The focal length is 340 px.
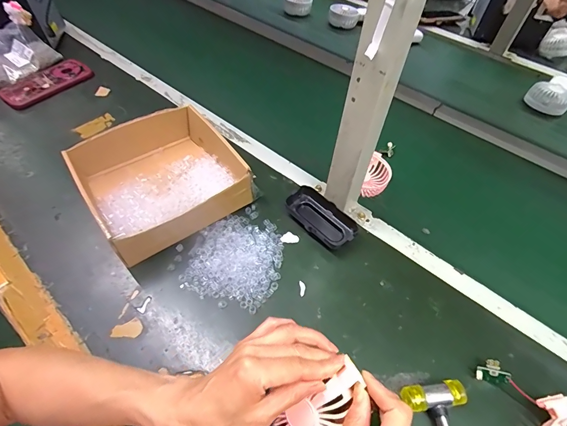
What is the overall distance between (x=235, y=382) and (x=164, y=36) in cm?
117.8

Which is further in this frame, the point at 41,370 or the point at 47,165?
the point at 47,165

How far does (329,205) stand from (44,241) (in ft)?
1.34

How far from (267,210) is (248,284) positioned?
12.8 centimetres

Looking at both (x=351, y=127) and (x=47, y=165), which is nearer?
(x=351, y=127)

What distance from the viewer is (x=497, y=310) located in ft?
1.44

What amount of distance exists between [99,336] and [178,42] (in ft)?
3.56

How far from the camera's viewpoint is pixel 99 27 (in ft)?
2.98

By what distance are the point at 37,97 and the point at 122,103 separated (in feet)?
0.52

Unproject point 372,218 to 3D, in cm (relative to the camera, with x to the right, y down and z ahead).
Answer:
(13.7, 0.8, 51.8)

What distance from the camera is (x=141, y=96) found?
691mm

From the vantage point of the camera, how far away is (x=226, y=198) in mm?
462

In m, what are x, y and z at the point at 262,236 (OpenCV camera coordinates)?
(-0.029, 0.033, 0.469)

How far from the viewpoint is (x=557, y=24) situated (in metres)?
0.95

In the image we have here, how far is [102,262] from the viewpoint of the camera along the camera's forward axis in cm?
44.8

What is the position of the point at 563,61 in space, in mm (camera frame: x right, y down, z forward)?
(815, -441, 977)

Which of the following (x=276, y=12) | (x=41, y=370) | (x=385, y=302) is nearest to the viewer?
(x=41, y=370)

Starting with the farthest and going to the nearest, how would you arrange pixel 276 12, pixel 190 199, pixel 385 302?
pixel 276 12 → pixel 190 199 → pixel 385 302

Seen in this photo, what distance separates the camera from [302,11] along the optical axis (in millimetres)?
1015

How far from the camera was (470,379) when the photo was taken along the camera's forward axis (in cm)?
37.3

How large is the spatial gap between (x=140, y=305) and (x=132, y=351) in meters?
0.06

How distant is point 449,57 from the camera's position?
948mm

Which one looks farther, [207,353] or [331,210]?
[331,210]
